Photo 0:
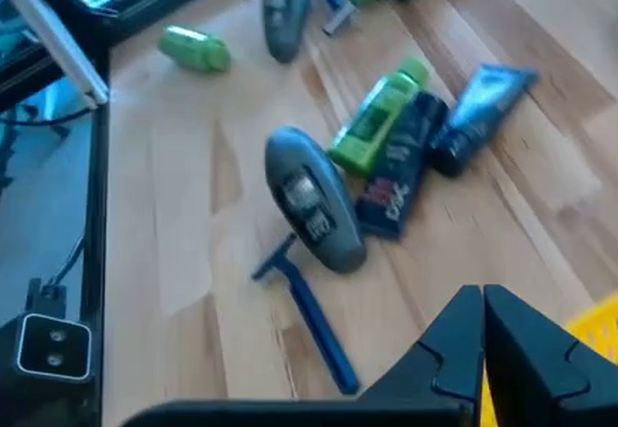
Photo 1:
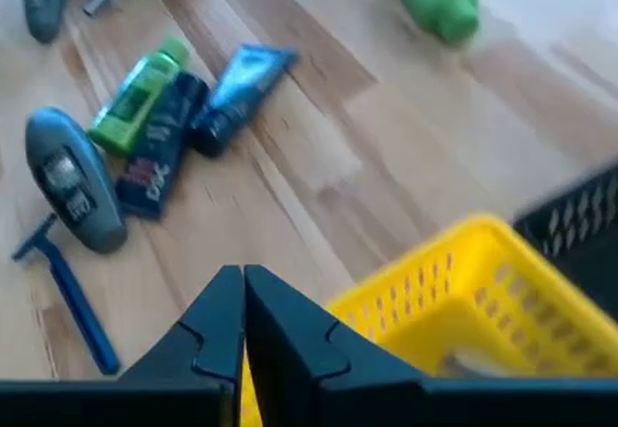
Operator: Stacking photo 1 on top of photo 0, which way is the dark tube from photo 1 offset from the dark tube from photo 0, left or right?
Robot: left
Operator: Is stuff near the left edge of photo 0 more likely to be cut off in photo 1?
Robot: yes
